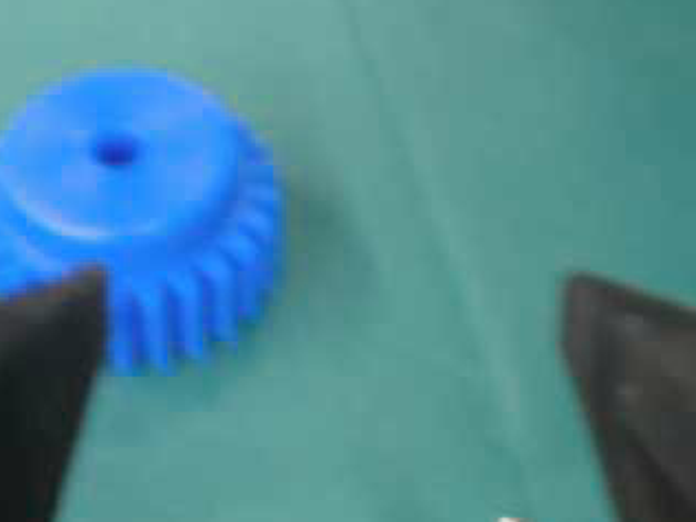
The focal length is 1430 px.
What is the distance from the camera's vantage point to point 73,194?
350mm

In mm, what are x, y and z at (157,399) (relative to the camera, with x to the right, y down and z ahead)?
(-48, 35, 362)

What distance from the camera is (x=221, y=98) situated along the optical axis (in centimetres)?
43.6

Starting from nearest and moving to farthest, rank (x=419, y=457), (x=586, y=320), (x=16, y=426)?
(x=16, y=426) → (x=586, y=320) → (x=419, y=457)

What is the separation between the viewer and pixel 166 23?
1.504ft

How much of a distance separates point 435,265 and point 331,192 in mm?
40

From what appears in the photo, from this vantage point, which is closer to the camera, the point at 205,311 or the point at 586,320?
the point at 586,320

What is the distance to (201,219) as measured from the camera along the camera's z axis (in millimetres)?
351

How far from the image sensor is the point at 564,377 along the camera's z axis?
0.370 m

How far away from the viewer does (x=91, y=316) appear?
14.9 cm

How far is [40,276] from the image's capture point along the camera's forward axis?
0.351 m

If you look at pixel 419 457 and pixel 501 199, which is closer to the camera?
pixel 419 457

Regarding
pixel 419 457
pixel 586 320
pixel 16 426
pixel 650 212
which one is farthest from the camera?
pixel 650 212

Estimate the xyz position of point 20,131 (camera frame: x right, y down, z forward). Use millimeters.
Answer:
(-83, -33, 364)

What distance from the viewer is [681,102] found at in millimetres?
439

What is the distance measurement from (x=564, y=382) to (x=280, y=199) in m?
0.087

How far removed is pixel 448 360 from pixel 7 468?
0.253 meters

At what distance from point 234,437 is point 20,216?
0.076 metres

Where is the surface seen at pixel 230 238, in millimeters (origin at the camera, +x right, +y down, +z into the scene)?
(-30, -6, 360)

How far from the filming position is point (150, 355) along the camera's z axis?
1.205 feet

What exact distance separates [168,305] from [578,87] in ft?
0.520

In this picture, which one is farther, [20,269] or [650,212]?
[650,212]

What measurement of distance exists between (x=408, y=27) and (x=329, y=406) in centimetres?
15.0
